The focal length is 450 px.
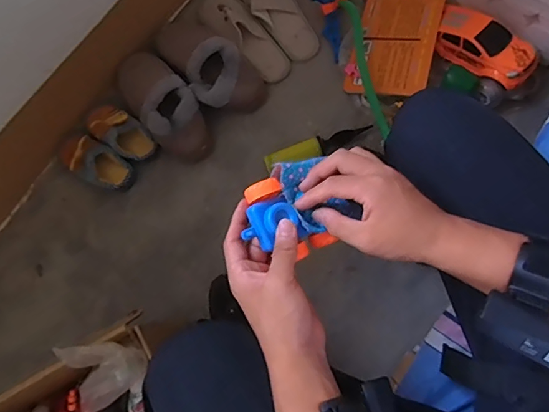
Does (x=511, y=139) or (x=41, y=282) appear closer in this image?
(x=511, y=139)

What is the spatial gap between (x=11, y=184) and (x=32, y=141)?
0.132 m

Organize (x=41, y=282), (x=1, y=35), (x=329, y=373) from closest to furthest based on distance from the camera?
(x=329, y=373)
(x=1, y=35)
(x=41, y=282)

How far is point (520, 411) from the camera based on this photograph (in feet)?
1.195

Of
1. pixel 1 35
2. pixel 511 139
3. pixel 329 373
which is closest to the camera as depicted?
pixel 329 373

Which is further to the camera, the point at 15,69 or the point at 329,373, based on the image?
the point at 15,69

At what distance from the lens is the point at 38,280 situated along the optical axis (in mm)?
984

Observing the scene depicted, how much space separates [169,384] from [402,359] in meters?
0.552

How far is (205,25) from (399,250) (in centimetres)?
80.9

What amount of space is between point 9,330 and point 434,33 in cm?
106.3

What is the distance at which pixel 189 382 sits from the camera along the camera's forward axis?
1.436 feet

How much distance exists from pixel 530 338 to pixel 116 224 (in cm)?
81.4

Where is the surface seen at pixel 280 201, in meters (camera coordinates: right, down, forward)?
(0.008, -0.006, 0.435)

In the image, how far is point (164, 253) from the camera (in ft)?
3.109

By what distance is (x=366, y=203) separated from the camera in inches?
15.67

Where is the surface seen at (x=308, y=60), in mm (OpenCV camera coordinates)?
(80, -330, 1004)

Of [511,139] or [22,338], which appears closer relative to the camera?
[511,139]

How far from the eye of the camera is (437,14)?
91.5 centimetres

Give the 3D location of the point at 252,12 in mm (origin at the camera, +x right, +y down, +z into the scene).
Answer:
(-45, -439, 1013)

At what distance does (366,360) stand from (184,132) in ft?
1.908

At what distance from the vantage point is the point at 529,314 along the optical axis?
339 millimetres

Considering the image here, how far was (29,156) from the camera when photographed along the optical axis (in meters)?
1.169

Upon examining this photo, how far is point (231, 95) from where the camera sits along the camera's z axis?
97.1 cm
